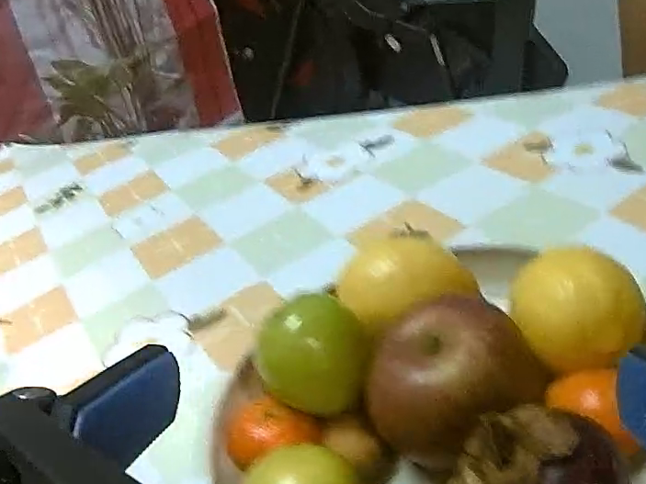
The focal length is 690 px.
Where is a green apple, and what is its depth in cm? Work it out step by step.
Position in the image: (309, 343)
Edge pixels: (299, 409), (326, 294)
Apparent span = √((326 − 299)² + (409 − 294)²) = 118 px
True span ≈ 4.7 cm
Depth = focal length × true span ÷ apparent span = 690 × 4.7 ÷ 118 = 27.5 cm
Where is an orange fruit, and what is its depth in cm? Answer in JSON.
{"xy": [263, 426], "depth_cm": 25.9}
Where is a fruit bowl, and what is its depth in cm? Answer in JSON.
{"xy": [493, 264], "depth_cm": 33.8}
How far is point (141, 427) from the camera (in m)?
0.107
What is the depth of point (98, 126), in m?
1.146
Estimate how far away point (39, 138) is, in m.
1.060
